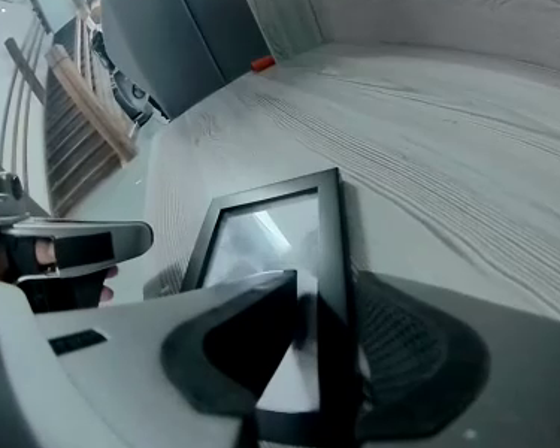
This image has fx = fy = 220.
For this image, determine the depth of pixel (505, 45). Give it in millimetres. Approximately 118 millimetres.
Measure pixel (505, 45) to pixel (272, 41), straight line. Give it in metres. ~0.424 metres
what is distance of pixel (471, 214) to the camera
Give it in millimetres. 99 millimetres.
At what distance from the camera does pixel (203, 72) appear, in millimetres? Close to 502 millimetres.
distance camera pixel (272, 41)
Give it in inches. The depth is 14.7 inches.
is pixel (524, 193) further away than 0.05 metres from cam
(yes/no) yes
